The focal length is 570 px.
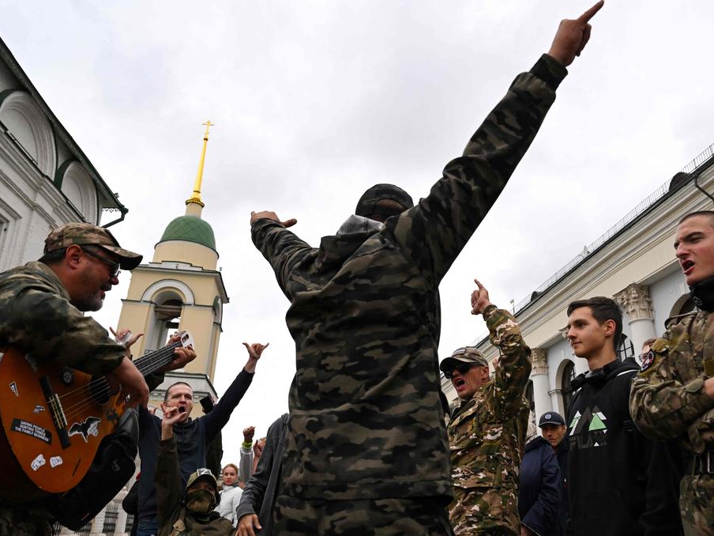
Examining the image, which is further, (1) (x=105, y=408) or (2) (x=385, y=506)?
(1) (x=105, y=408)

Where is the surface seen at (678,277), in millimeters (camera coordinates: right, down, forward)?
(10560, 321, 18843)

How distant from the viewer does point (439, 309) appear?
2.04m

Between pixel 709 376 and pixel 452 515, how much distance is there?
1828 mm

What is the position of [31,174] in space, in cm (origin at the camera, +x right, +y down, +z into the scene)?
(-831, -239, 1439)

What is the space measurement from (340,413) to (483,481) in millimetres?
2215

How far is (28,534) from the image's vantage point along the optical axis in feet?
7.68

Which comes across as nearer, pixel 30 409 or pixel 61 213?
pixel 30 409

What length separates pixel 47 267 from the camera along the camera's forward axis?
8.76 feet

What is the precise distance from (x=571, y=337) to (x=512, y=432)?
0.74 meters

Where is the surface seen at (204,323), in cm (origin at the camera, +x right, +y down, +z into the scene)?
(-704, 257, 2624)

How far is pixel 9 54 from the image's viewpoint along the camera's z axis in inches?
509

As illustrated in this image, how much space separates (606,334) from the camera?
141 inches

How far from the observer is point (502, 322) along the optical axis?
11.3 feet

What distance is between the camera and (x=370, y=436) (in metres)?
1.71

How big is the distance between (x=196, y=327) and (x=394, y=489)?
25688mm

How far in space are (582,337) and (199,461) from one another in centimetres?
327

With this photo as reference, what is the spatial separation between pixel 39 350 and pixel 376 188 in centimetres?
151

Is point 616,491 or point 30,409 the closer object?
point 30,409

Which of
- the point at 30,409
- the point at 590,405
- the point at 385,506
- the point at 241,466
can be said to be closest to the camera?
the point at 385,506

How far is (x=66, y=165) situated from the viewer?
16.0 metres

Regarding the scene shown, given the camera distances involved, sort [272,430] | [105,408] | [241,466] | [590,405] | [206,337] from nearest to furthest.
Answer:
1. [105,408]
2. [590,405]
3. [272,430]
4. [241,466]
5. [206,337]

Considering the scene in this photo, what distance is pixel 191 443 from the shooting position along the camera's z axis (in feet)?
15.9
